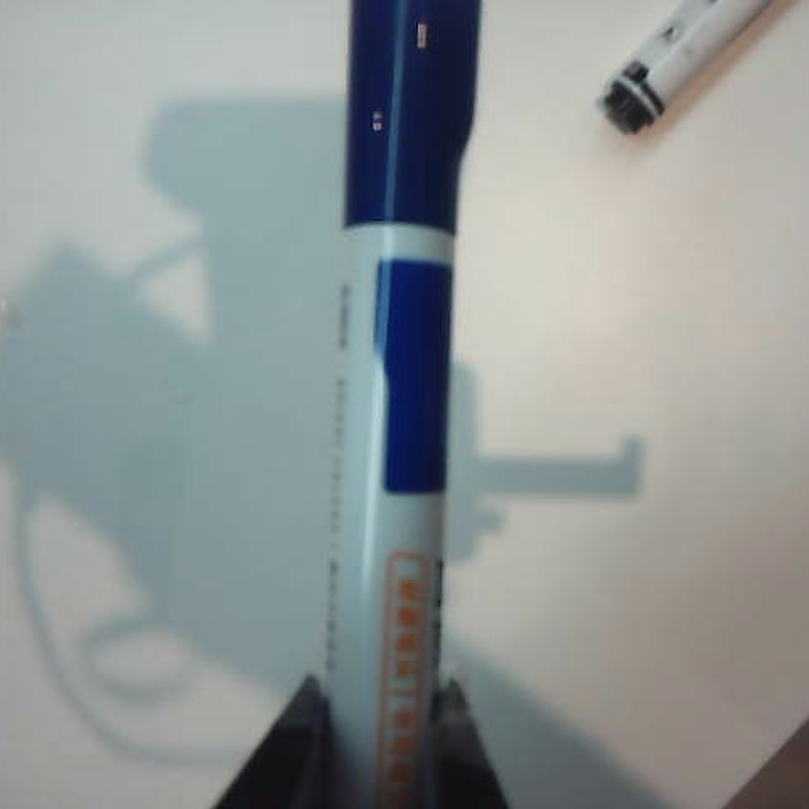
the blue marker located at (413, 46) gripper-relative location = right: 5 mm / up: 73 mm / forward: 22 mm
